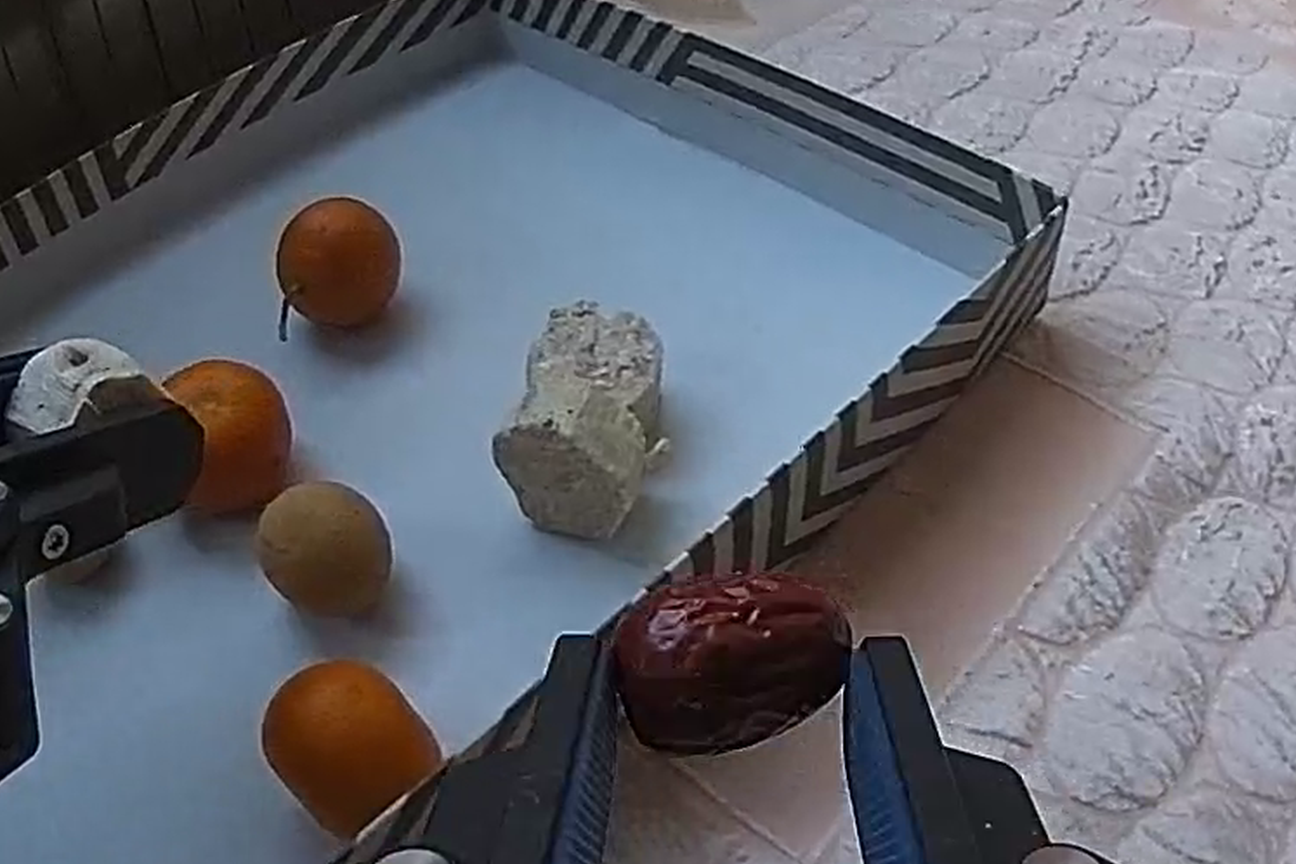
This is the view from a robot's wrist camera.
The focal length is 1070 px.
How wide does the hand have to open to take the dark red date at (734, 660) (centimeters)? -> 2.6 cm.
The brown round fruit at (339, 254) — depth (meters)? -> 0.245 m.
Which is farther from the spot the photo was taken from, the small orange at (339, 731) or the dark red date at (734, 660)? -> The small orange.
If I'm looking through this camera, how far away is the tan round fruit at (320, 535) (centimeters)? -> 19.3 cm.
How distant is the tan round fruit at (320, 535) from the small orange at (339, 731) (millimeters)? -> 46 mm.
